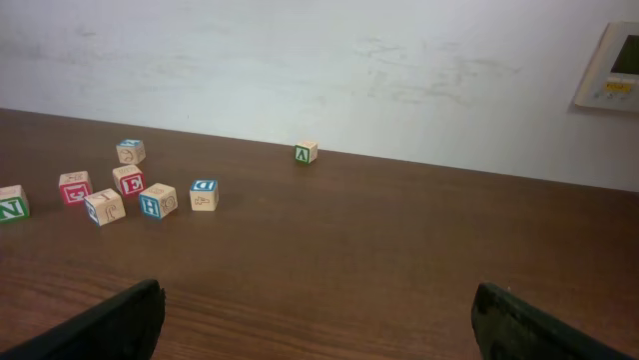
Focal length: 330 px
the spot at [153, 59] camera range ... 60.9 cm
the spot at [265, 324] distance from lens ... 28.6 cm
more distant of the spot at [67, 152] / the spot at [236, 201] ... the spot at [67, 152]
